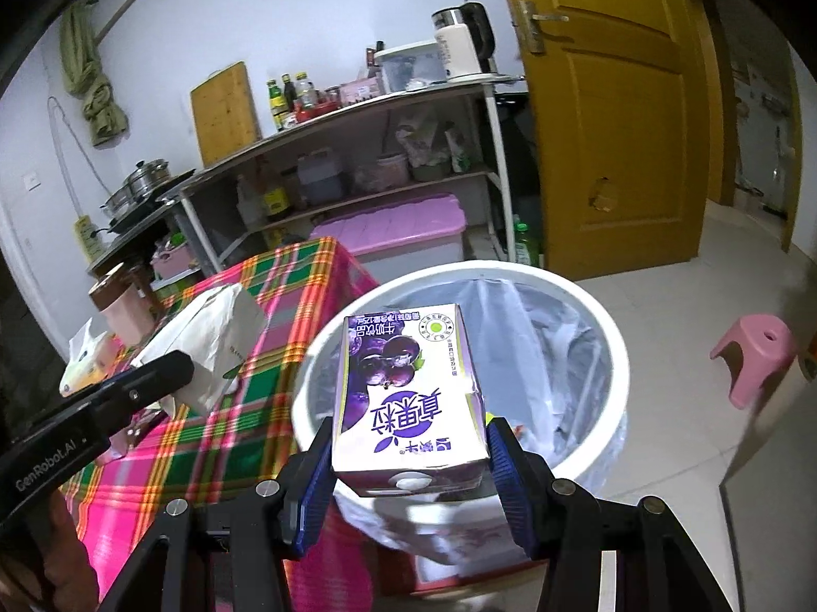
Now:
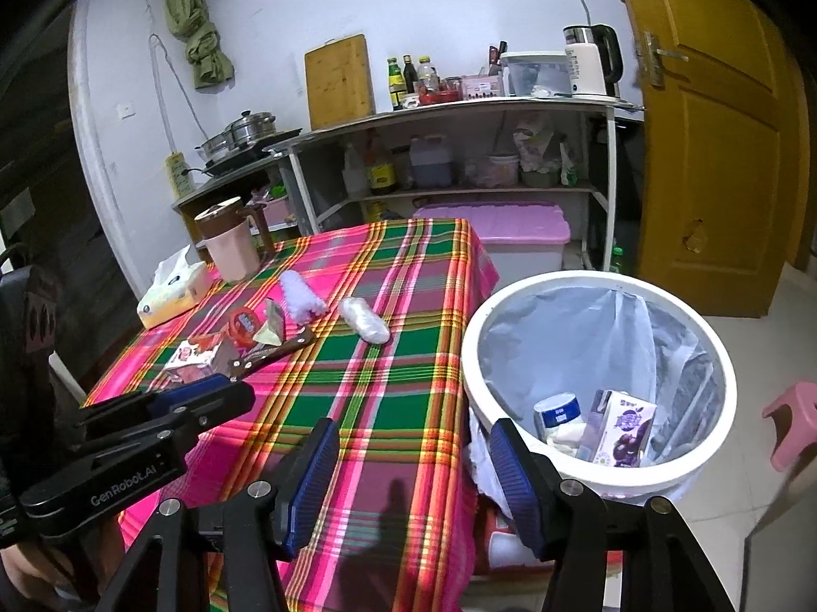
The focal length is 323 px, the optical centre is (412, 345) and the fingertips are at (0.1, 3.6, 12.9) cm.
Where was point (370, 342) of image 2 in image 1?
[224, 392]
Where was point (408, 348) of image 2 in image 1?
[254, 393]
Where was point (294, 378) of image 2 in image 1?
[170, 439]
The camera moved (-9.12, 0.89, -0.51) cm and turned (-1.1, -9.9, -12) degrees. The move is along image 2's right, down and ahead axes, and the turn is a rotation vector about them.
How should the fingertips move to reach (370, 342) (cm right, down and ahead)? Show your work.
Same point in image 1: (224, 392)
Lens distortion: too large to triangulate
Estimated depth ≈ 27.9 cm
Right of the camera = (x - centre x) · depth / focal length = (370 - 412) · 27.9 / 323 = -3.6 cm
Down from the camera = (y - centre y) · depth / focal length = (342 - 345) · 27.9 / 323 = -0.3 cm
From the fingertips = (right, down, depth) - fingertips = (-3.6, -0.3, 27.9) - (0.1, 3.6, 12.9) = (-3.7, -3.9, 15.0) cm
Between the fingers? no
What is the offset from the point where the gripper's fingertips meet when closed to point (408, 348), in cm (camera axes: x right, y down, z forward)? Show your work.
Same point in image 1: (254, 393)
Lens distortion: too large to triangulate
Estimated depth ≈ 27.5 cm
Right of the camera = (x - centre x) · depth / focal length = (408 - 412) · 27.5 / 323 = -0.3 cm
Down from the camera = (y - centre y) · depth / focal length = (348 - 345) · 27.5 / 323 = 0.3 cm
From the fingertips = (right, down, depth) - fingertips = (-0.3, 0.3, 27.5) - (0.1, 3.6, 12.9) = (-0.4, -3.3, 14.6) cm
Between the fingers? no
